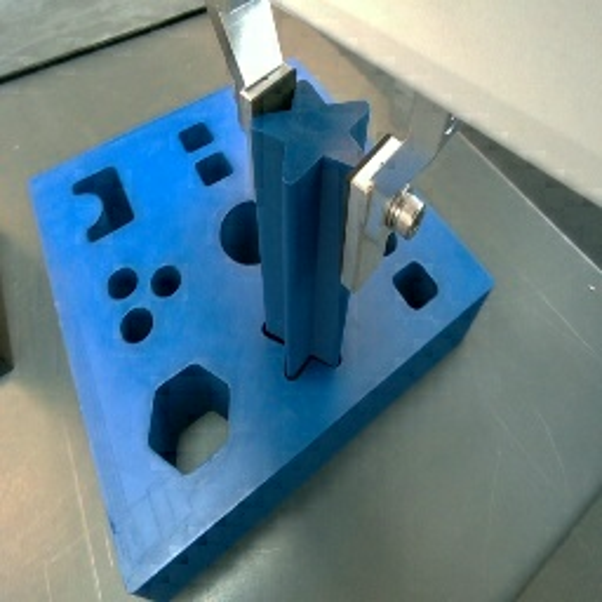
How far from the camera would you say the surface at 278,97 is (centimeters)? Answer in a sentence.
Answer:
The z-distance from the camera to the surface at 278,97 is 12.9 cm.
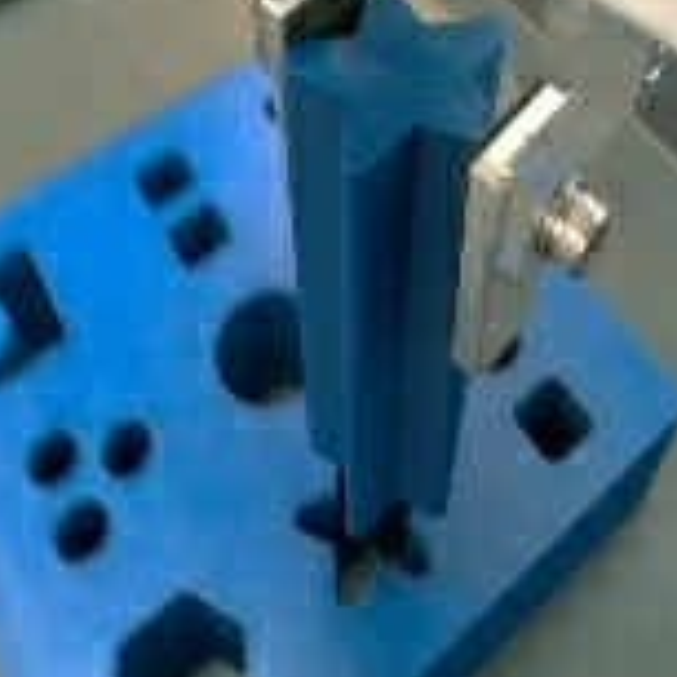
How far from the camera would you say the surface at 174,369 is (centimeters)? Answer in a sentence.
Answer:
The z-distance from the camera to the surface at 174,369 is 25.8 cm.
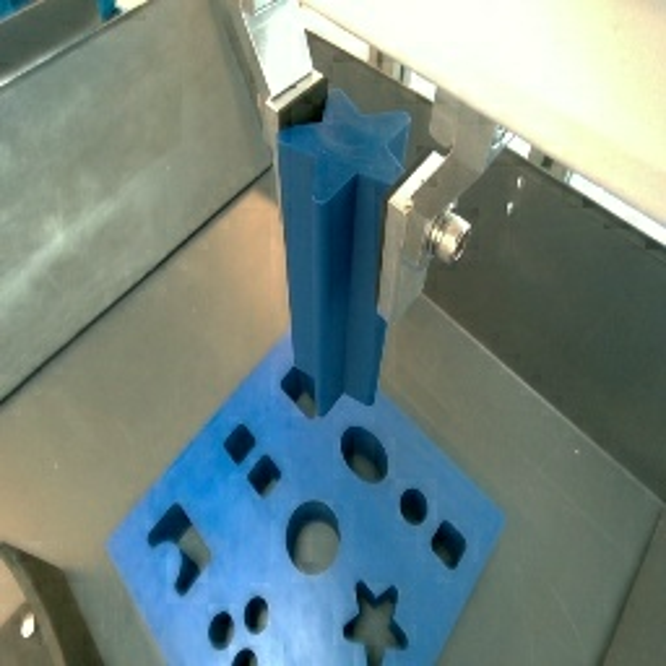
How far from the camera would you say the surface at 251,547 is (centimeters)? Answer in a sentence.
Answer:
The z-distance from the camera to the surface at 251,547 is 31.6 cm.
